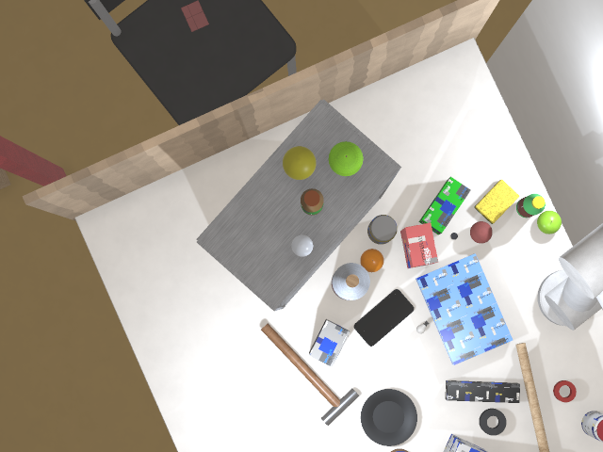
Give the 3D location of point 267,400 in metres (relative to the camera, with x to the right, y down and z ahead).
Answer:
(-0.088, 0.446, 2.705)

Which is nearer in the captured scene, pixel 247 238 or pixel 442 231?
pixel 247 238

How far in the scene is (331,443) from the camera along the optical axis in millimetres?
2696

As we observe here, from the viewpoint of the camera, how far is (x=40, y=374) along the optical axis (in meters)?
3.65

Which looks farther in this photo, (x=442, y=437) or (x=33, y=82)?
(x=33, y=82)

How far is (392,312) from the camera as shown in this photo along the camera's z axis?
2.71 m

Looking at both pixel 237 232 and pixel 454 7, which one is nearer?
pixel 237 232

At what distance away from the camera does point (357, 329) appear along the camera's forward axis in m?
2.71

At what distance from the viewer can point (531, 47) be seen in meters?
2.91

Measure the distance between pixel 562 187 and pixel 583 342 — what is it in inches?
26.43

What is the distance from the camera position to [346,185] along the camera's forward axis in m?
2.12

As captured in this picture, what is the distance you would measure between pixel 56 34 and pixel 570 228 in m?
1.88

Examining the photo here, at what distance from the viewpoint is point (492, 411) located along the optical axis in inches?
105.43

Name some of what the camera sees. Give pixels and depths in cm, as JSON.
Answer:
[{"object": "phone", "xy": [383, 317], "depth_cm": 270.8}, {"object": "box", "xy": [445, 205], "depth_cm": 265.8}]

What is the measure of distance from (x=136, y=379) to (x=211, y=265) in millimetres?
1059

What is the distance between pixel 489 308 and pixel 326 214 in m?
0.75

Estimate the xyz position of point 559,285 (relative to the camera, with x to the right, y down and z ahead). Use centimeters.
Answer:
(62.6, 14.5, 257.2)

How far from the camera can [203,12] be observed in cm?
325.6
